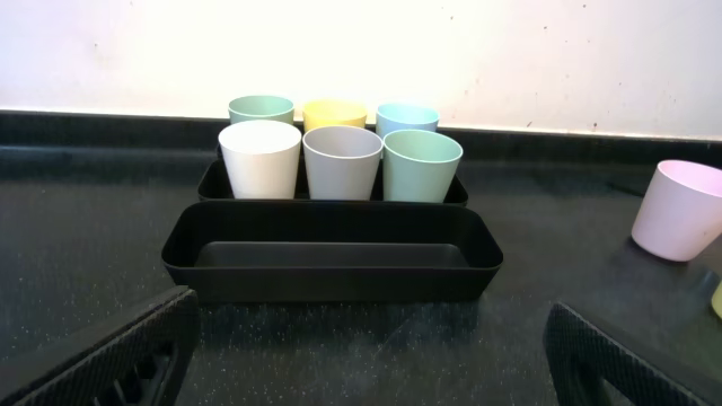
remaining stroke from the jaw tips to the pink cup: 10 inches
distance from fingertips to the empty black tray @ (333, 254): 10 inches
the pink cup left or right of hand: right
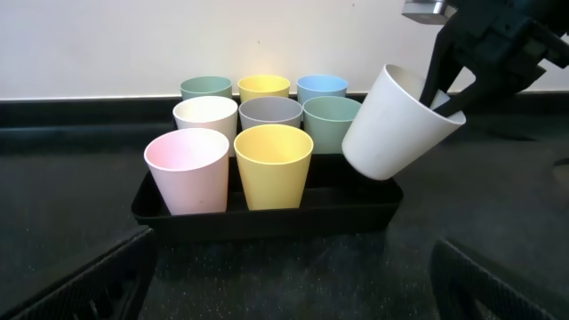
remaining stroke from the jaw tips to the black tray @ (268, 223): 6 inches
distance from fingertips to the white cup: 7 inches
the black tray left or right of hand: left
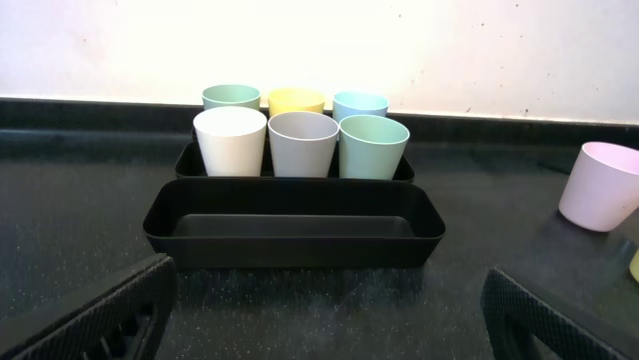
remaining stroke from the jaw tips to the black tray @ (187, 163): 11 inches
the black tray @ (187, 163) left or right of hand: left
